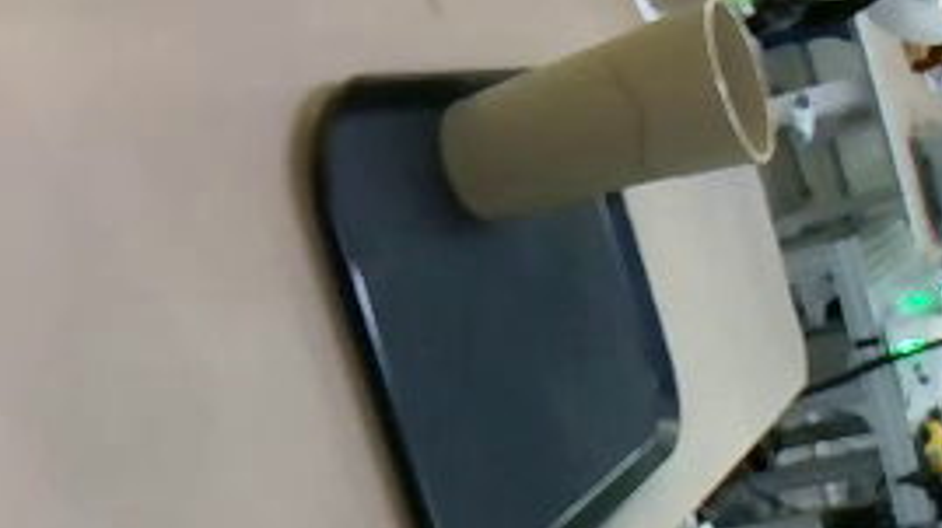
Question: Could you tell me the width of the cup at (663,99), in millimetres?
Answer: Approximately 72 mm.

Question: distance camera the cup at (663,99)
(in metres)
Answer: About 0.594 m.

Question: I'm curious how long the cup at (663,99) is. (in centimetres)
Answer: It measures roughly 17.0 cm.

